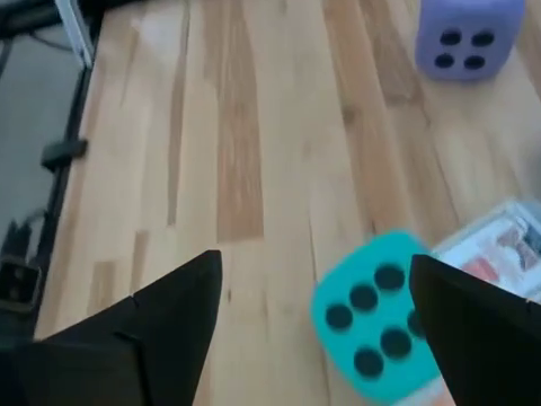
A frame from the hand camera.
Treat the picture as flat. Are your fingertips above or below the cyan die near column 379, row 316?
Above.
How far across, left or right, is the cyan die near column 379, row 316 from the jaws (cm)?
4.3cm right.
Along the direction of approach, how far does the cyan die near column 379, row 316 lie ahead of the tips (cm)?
Approx. 7.0cm.
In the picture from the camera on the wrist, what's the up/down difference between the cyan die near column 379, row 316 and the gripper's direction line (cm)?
7.2cm down.
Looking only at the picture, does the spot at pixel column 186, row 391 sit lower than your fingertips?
Yes.
